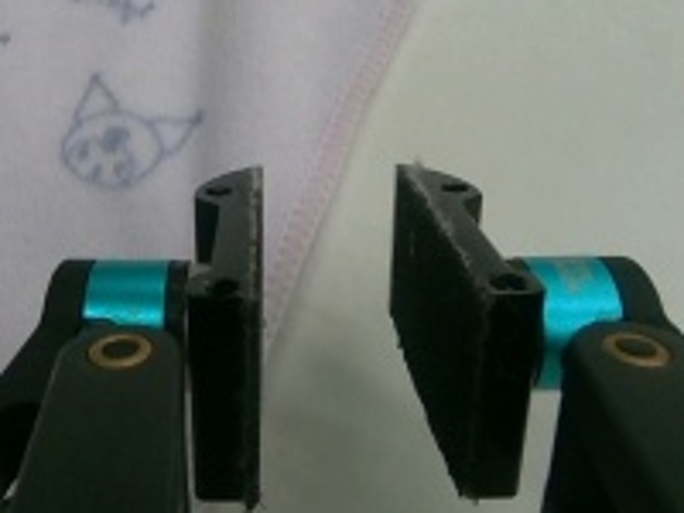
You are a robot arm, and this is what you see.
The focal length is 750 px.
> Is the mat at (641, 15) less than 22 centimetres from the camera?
Yes
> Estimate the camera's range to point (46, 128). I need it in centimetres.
15 centimetres
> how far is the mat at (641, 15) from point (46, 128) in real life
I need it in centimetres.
13 centimetres
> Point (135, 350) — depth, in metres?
0.07 metres
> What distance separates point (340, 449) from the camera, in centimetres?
12 centimetres
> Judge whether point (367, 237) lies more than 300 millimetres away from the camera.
No
